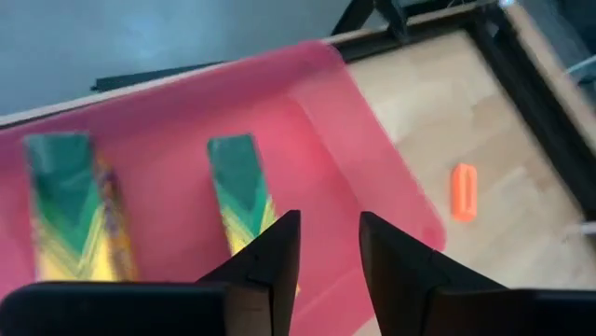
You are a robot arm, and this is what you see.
Query: Between point (115,132) and point (276,167), what's closest to the camera?
Result: point (115,132)
Query: Between point (94,24) and point (535,39), what's closest to the camera?
Result: point (535,39)
Query: Between point (221,87) and point (199,13), what's closest to the camera?
Result: point (221,87)
